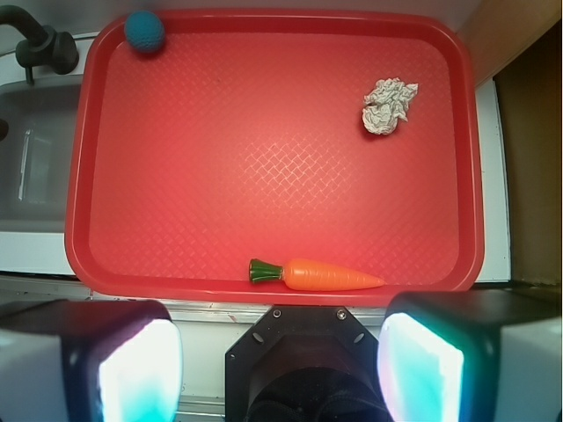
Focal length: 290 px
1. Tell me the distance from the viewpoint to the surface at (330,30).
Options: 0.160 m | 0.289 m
0.289 m
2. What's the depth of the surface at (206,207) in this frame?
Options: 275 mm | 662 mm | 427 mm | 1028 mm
275 mm
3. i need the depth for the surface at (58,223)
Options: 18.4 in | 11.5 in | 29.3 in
11.5 in
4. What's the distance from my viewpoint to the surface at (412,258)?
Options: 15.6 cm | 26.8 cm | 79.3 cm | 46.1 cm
26.8 cm
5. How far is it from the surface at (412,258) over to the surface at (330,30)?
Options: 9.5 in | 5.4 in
9.5 in
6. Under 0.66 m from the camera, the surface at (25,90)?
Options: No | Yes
Yes
